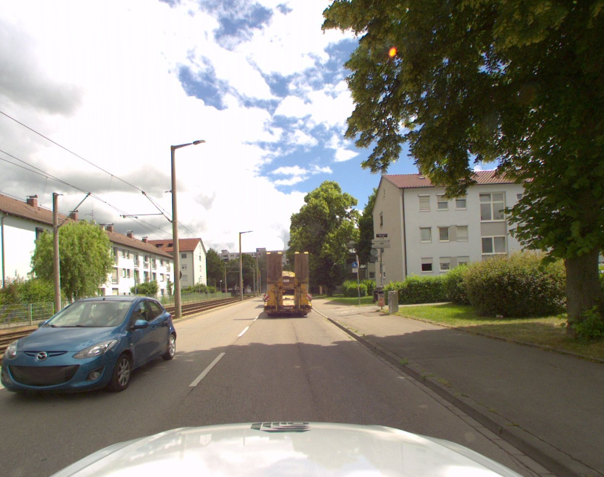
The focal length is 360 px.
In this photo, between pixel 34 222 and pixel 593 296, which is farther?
pixel 34 222

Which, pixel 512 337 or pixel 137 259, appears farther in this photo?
pixel 137 259

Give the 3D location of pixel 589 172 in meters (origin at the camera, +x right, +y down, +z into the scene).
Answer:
(5.40, -1.17, 7.41)

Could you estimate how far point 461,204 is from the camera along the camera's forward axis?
104 ft

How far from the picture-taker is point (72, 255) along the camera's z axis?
27.7 m

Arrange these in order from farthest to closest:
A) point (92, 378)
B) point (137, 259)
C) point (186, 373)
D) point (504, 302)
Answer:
point (137, 259), point (504, 302), point (186, 373), point (92, 378)

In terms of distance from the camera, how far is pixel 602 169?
7671 millimetres

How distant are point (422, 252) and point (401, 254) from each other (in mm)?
1617

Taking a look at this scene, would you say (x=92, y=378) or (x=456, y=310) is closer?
(x=92, y=378)

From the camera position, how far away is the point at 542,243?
770 centimetres

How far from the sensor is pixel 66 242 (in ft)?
90.7

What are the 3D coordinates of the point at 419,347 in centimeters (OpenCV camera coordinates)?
(267, 247, 808)

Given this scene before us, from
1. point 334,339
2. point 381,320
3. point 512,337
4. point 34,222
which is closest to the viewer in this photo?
point 512,337

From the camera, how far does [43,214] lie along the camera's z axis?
3718 cm

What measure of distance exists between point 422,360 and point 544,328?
453cm

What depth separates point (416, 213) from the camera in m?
30.3

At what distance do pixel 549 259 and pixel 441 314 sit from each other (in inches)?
281

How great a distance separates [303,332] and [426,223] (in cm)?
2184

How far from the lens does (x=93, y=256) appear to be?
29.5 metres

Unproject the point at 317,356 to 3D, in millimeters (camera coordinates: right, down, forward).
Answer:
(341, 2651, 7867)

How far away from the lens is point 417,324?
487 inches

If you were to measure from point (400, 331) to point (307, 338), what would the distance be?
2908mm

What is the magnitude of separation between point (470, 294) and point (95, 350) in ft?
42.8
